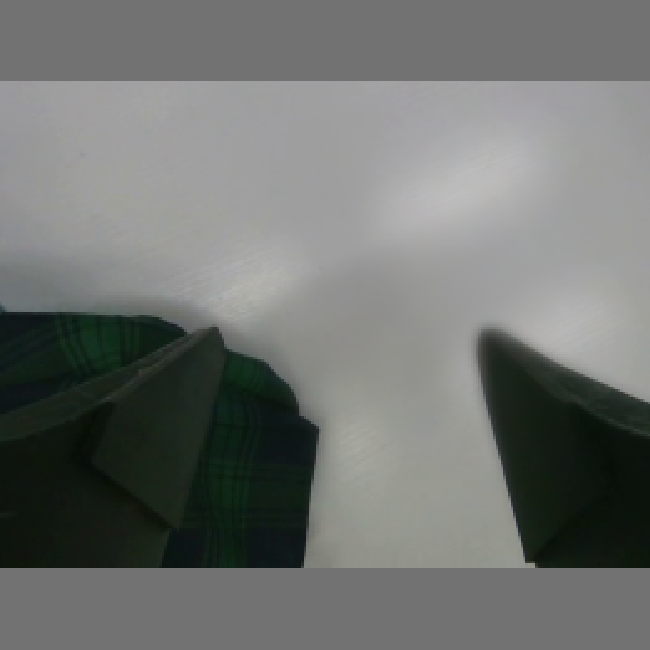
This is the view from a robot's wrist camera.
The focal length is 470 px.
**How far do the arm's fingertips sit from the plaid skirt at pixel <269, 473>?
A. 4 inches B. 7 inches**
B

